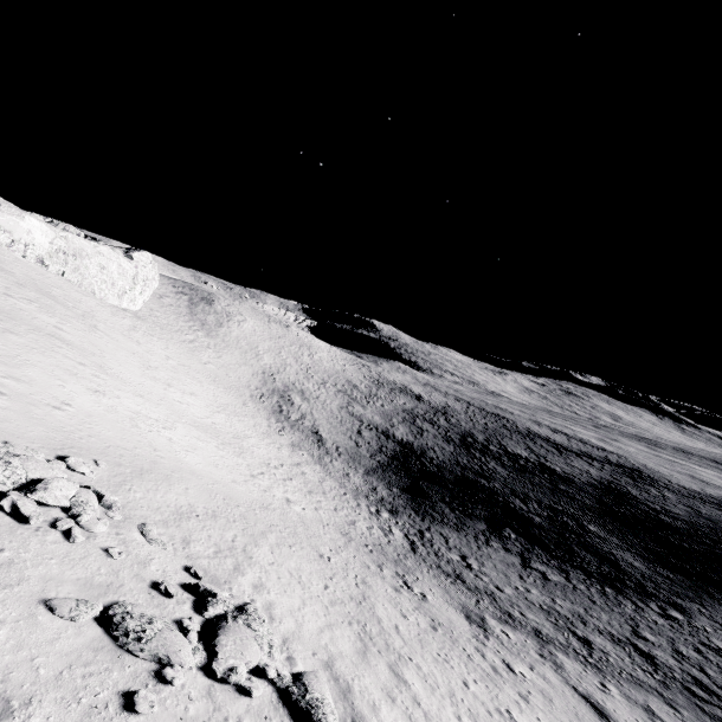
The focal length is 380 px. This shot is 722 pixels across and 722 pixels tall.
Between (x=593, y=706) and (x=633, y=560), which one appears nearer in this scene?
(x=593, y=706)

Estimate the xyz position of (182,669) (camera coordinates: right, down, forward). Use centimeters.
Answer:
(-391, 677, 815)

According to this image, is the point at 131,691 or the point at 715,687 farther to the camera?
the point at 715,687

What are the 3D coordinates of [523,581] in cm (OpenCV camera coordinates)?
(1238, 1690, 2888)

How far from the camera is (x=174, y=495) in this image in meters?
16.9

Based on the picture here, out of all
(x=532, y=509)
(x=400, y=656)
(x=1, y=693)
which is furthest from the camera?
(x=532, y=509)

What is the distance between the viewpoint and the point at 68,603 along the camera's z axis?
797 cm

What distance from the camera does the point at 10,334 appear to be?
62.6 ft

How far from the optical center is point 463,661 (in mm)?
15790

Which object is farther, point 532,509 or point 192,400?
point 532,509

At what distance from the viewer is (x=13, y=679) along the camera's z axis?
6036mm

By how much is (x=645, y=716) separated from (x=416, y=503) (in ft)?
85.9

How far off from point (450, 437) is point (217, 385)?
1565 inches

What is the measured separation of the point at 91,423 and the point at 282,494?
48.7 feet

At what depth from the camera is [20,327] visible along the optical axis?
68.2 ft

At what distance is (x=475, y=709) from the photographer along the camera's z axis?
41.3 feet

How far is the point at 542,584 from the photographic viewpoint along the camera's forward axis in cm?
2908

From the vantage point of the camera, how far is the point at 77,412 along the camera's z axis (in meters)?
17.4

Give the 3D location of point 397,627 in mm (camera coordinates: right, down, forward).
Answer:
(1557, 11658, 16374)

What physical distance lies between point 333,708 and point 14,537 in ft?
28.9

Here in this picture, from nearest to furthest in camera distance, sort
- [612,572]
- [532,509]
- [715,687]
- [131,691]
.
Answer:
1. [131,691]
2. [715,687]
3. [612,572]
4. [532,509]

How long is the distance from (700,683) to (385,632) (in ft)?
61.4

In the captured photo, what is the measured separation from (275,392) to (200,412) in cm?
2333
